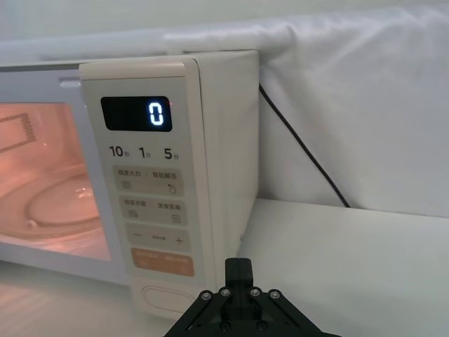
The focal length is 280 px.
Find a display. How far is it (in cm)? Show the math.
Position in the image: (136, 114)
Opposite edges: (136, 96), (136, 130)
Apparent size = 130 − 96 = 34 px
Real size ≈ 2.4 cm
Distance = focal length × real size / apparent size = 280 × 2.4 / 34 = 19.8 cm
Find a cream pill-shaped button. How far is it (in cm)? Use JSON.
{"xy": [169, 298], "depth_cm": 26.1}
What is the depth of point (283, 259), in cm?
37.0
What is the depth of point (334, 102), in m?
0.413
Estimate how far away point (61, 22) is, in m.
0.626
